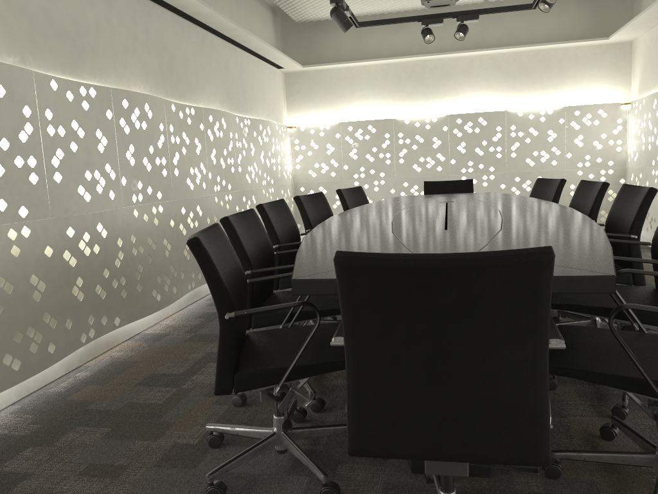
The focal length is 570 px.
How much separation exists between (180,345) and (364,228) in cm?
134

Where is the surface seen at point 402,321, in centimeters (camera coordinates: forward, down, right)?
(113, 15, 15)

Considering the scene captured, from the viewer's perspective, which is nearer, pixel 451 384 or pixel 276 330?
pixel 451 384

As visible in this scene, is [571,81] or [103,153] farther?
[571,81]

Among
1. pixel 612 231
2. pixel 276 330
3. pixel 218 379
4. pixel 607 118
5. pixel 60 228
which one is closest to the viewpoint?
pixel 218 379

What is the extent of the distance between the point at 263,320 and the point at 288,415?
1.33 ft

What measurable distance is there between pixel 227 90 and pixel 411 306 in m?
4.17

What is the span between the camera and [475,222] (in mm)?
2393

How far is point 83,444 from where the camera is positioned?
2010mm

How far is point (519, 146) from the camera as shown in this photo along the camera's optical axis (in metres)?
6.07

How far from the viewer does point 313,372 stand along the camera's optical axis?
62.5 inches

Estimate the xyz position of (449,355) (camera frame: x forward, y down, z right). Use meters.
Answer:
(1.13, 0.22, 0.24)

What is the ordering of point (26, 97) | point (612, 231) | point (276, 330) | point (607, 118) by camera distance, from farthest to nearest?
point (607, 118) → point (612, 231) → point (26, 97) → point (276, 330)

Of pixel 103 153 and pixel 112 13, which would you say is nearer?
pixel 103 153

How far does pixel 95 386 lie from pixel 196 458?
0.94 m

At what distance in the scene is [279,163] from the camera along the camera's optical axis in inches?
241

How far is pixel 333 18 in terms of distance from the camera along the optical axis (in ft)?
12.9

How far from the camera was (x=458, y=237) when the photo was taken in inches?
77.5

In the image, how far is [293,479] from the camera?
171 centimetres

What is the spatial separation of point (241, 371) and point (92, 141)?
6.12ft

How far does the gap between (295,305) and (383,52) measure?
17.7 feet

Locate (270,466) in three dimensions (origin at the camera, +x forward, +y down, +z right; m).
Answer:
(1.79, 0.69, -0.18)

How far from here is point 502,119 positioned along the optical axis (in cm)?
606
